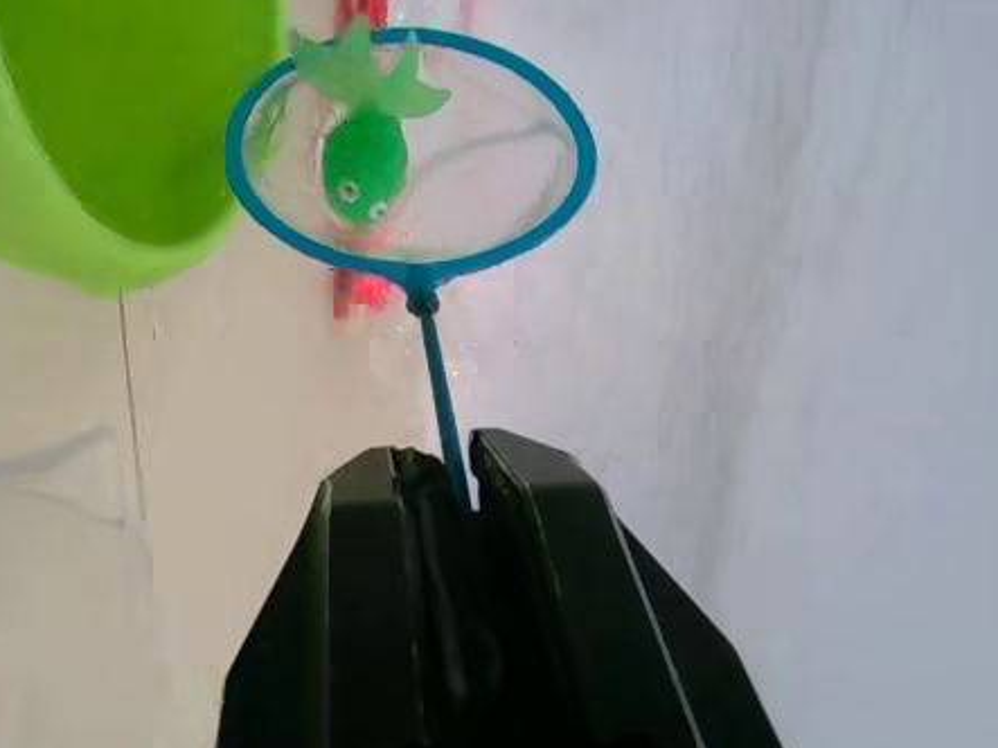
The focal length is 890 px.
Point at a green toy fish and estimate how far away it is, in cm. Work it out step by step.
Location: (366, 161)
Edges: (329, 130), (443, 104)
Apparent size = sqrt((443 - 329)^2 + (130 - 104)^2) = 117 px
Physical size ≈ 2.4 cm
Depth = focal length * physical size / apparent size = 890 * 2.4 / 117 = 18.3 cm
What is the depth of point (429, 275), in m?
0.17
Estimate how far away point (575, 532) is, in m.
0.07
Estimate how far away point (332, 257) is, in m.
0.17
